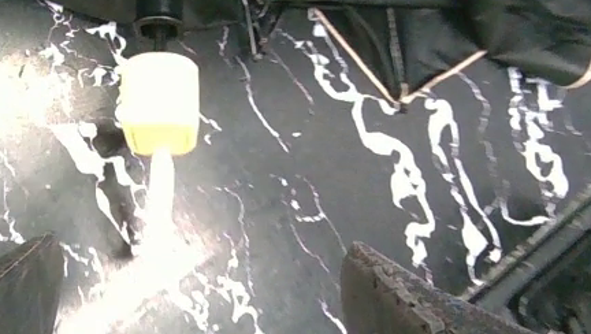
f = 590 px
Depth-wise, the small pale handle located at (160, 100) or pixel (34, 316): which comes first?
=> pixel (34, 316)
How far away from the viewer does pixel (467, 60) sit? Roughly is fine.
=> 15in
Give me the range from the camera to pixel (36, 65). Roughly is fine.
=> 10in
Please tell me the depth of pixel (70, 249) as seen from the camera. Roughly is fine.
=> 10in
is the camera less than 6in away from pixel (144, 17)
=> no
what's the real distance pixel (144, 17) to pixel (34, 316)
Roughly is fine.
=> 5in
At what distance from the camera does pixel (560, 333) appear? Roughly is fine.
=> 15in
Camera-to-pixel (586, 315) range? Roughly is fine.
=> 16in
